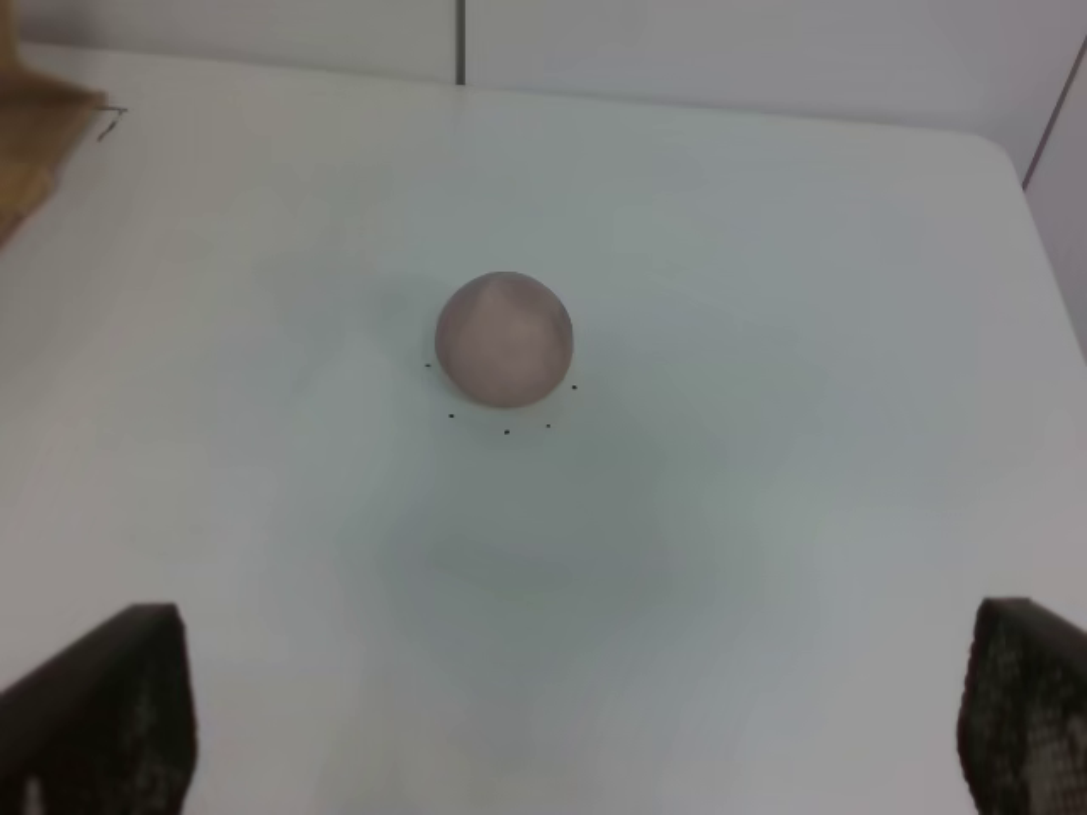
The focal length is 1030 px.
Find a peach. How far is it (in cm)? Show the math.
Pixel: (505, 340)
Edges: (456, 292), (552, 388)
Apparent size = sqrt((552 - 456)^2 + (388 - 292)^2) = 136 px
Actual size: about 6.5 cm
Distance from the camera = focal length * actual size / apparent size = 1030 * 6.5 / 136 = 49.2 cm
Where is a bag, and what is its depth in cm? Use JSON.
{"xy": [34, 143], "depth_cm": 59.8}
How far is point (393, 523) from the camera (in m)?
0.468
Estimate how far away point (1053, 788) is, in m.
0.100
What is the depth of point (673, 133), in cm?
69.9
